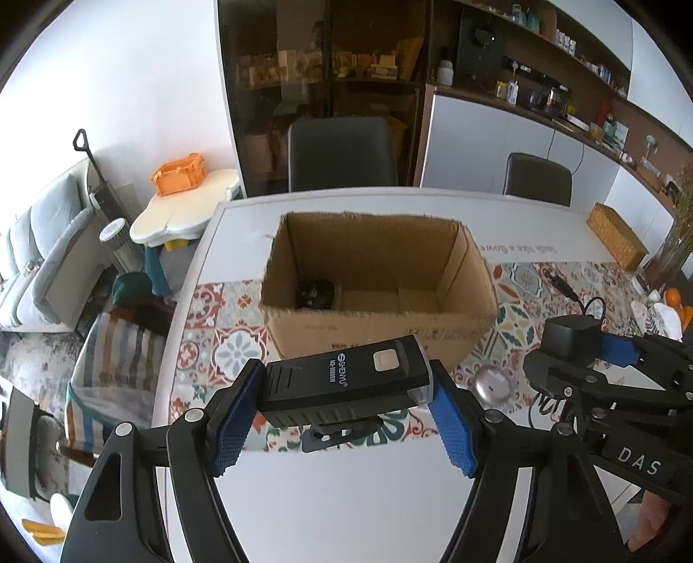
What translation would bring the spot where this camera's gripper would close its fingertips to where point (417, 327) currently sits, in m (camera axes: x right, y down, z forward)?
(0.068, -0.005, 0.107)

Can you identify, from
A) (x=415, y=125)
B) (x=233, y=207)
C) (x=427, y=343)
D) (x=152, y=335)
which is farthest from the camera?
(x=415, y=125)

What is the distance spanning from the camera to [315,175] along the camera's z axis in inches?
34.05

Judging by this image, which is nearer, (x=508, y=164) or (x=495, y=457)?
(x=495, y=457)

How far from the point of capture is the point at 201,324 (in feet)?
1.289

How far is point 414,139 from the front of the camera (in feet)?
3.504

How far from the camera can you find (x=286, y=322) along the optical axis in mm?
241

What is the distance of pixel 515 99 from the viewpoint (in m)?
0.899

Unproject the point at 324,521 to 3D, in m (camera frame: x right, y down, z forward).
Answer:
(-0.022, 0.261, 0.223)

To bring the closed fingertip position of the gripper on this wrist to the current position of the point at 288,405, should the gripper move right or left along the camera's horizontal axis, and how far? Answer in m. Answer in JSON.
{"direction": "left", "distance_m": 0.021}

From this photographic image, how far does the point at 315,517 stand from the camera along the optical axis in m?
0.225

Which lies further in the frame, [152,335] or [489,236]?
[489,236]

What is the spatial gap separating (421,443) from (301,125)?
36.76 inches

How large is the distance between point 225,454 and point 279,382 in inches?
1.63

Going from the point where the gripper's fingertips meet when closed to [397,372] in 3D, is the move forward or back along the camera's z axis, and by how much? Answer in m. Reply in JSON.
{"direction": "back", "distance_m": 0.036}

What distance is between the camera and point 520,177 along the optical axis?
2.153ft

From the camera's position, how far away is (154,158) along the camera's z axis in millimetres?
1179

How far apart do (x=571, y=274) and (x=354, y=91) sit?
1.109 m

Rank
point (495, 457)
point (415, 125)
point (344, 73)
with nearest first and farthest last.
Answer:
point (495, 457), point (344, 73), point (415, 125)

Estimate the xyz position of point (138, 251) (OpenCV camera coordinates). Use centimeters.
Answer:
(-115.3, -24.1, 115.4)

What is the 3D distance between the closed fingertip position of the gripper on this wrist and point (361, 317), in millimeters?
100

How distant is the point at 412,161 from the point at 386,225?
41.87 inches

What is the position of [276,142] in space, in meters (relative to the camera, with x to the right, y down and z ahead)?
(-0.325, -0.727, 1.100)

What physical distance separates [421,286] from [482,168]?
3.300 feet

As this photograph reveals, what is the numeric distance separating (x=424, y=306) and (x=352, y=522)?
323mm

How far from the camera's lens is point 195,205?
1.091 metres
